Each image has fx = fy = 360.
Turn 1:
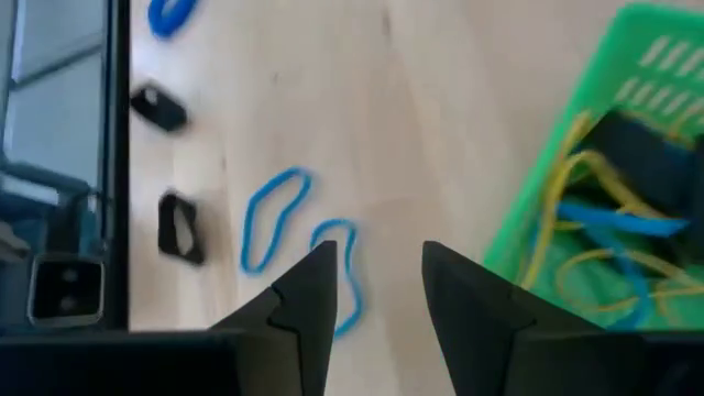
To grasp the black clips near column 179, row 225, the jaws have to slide left.
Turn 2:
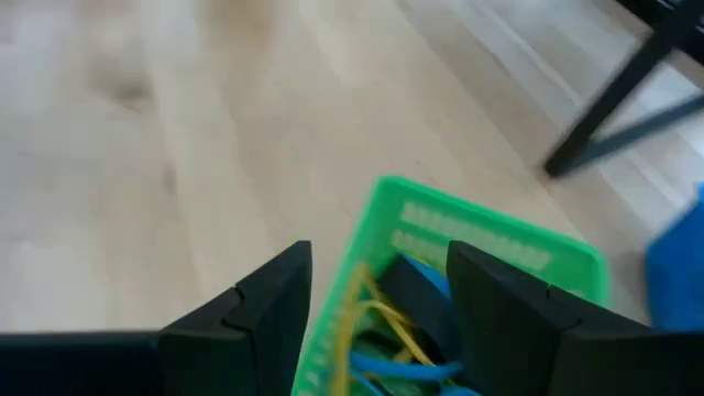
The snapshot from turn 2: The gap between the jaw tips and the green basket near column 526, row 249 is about 103 millimeters.
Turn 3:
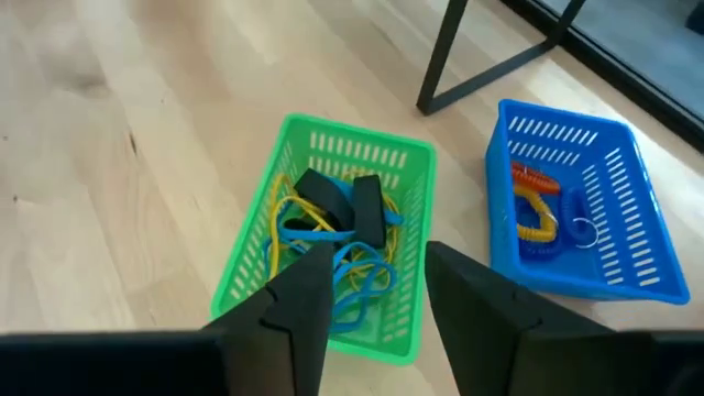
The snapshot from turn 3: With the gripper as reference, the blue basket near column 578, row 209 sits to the right.
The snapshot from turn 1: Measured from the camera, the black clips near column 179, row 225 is 247 millimeters away.
